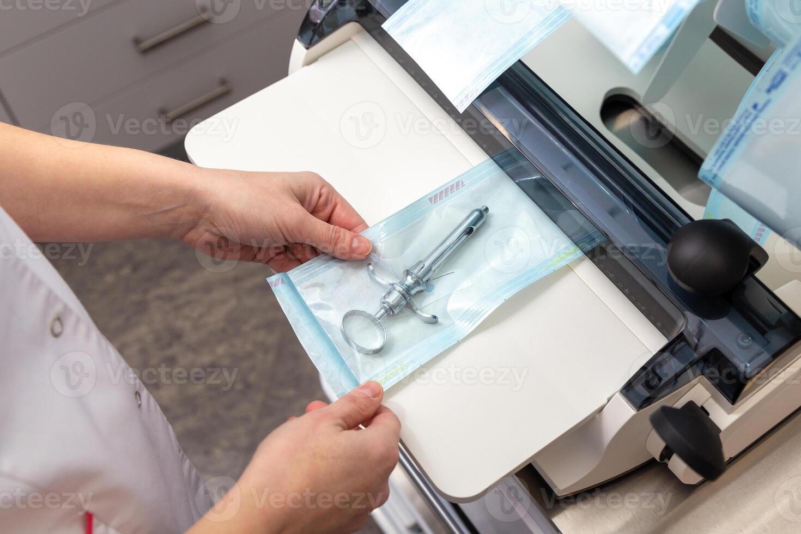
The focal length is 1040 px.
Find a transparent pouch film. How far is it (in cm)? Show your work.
Pixel: (446, 290)
Edge pixels: (302, 343), (545, 215)
Span in pixels = √((545 - 302)² + (343 - 215)²) = 275 px
Actual span ≈ 20.4 cm
Distance = focal length · actual span / span in pixels = 1040 · 20.4 / 275 = 77.1 cm
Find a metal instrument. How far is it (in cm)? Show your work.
Pixel: (407, 287)
Edge pixels: (351, 345), (487, 207)
Span in pixels = √((487 - 351)² + (345 - 207)²) = 194 px
Actual span ≈ 14.1 cm
Distance = focal length · actual span / span in pixels = 1040 · 14.1 / 194 = 75.6 cm
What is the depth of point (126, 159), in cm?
82.6
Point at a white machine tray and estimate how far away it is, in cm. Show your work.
Pixel: (516, 342)
Edge pixels: (295, 57), (564, 431)
Span in pixels = √((564 - 295)² + (431 - 57)²) = 461 px
Actual span ≈ 34.0 cm
Distance = focal length · actual span / span in pixels = 1040 · 34.0 / 461 = 76.7 cm
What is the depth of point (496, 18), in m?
0.763
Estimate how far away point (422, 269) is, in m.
0.761
